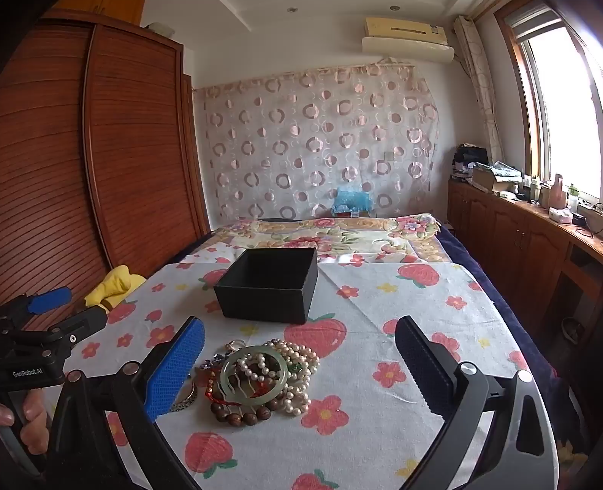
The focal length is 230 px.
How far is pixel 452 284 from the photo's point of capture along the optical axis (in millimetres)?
336

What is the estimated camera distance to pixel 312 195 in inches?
87.07

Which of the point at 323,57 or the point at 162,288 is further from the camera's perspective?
the point at 323,57

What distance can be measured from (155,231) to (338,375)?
1.174 meters

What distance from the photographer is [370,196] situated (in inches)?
83.60

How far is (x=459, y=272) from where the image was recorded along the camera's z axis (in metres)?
0.364

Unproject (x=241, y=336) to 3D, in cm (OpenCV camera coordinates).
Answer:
(-8.1, 12.2, 29.0)

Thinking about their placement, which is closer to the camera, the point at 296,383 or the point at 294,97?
the point at 296,383

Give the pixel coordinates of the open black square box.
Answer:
[269,284]

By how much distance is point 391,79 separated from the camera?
64.47 inches

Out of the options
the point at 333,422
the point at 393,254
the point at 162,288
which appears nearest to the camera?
the point at 333,422

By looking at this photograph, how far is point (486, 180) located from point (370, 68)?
1.401 metres

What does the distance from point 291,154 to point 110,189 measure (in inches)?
64.79

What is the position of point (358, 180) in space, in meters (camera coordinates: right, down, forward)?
(0.536, -0.606, 2.111)

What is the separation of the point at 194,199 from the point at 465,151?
222.1cm

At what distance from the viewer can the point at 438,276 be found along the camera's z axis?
366 mm

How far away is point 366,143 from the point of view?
1946 mm

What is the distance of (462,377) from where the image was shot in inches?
2.10
